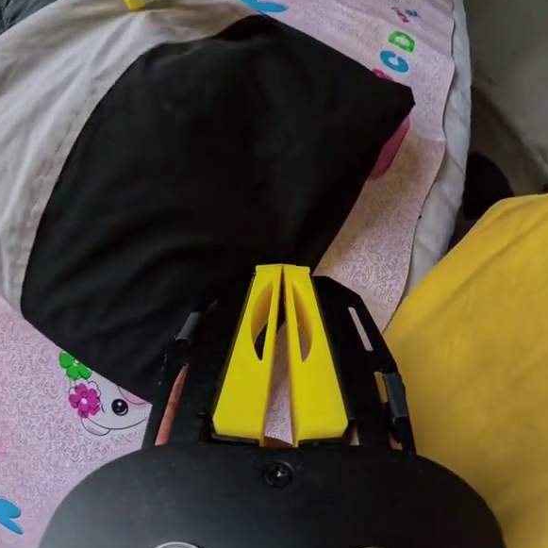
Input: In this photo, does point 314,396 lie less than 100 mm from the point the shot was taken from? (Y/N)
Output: Y.
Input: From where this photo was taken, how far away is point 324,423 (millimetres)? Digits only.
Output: 62
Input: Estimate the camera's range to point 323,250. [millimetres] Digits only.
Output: 212
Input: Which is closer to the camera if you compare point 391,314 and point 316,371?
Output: point 316,371
